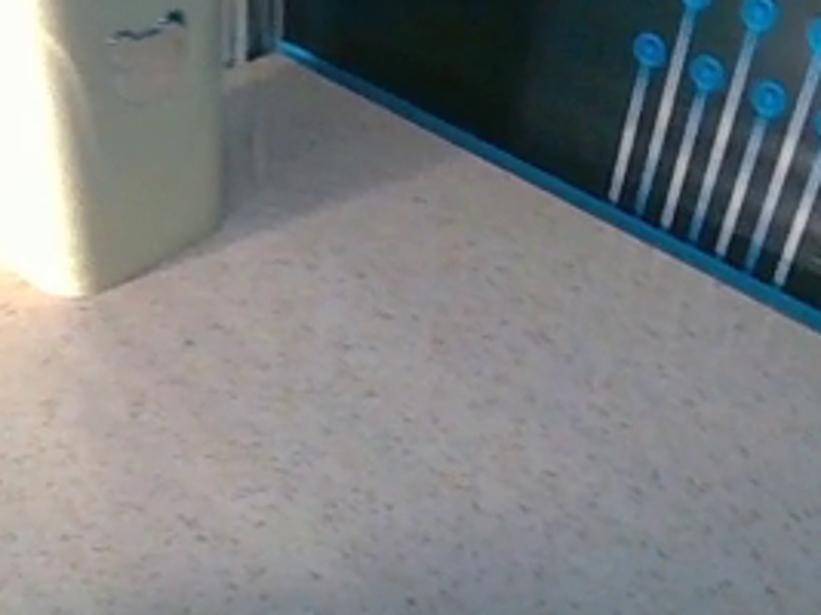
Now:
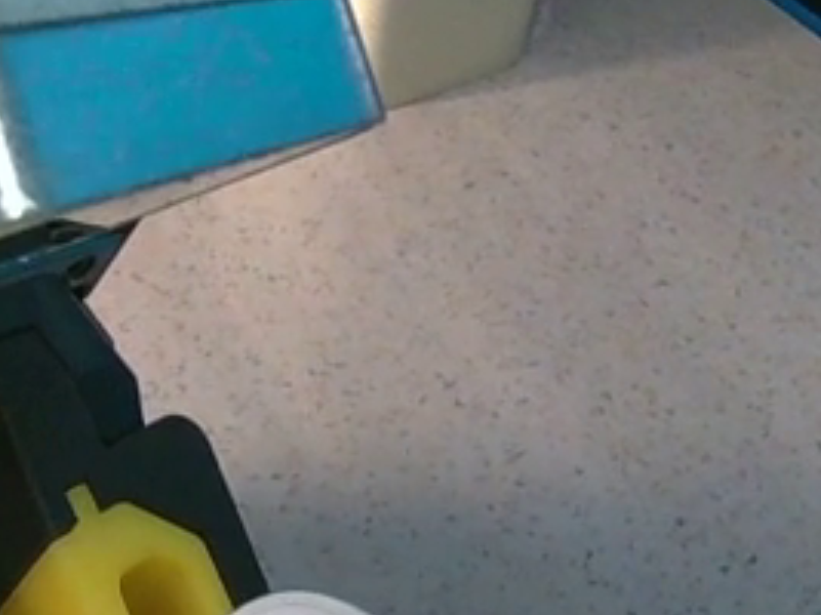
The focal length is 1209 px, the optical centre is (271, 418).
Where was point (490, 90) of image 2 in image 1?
[198, 255]
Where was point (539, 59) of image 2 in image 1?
[238, 221]
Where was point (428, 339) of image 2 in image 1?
[167, 486]
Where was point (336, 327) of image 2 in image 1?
[82, 492]
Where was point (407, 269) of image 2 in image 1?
[141, 427]
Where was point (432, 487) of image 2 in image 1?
out of view
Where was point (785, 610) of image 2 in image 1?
out of view
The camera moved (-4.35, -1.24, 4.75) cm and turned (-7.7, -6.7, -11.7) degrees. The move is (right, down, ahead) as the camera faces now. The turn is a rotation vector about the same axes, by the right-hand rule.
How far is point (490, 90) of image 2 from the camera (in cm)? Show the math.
Match in image 1: (198, 255)
Lens distortion: small
With the camera's turn undone = (198, 255) rotated by (7.7, 6.7, 11.7) degrees = (391, 89)
Parallax in x = 391 - 490 = -99 px
Pixels from centre = 391 - 271 = 120 px
Depth = (focal length * move right - pixels from centre * move ahead) / parallax = (1209 * (-4.35) - 120 * 4.75) / (-99) = (-5259.15 - 570) / (-99) = -5829.15 / (-99) = 58.9 cm
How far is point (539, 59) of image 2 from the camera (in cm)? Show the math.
Match in image 1: (238, 221)
Lens distortion: small
With the camera's turn undone = (238, 221) rotated by (7.7, 6.7, 11.7) degrees = (439, 61)
Parallax in x = 439 - 539 = -100 px
Pixels from centre = 439 - 271 = 168 px
Depth = (focal length * move right - pixels from centre * move ahead) / parallax = (1209 * (-4.35) - 168 * 4.75) / (-100) = (-5259.15 - 798) / (-100) = -6057.15 / (-100) = 60.6 cm
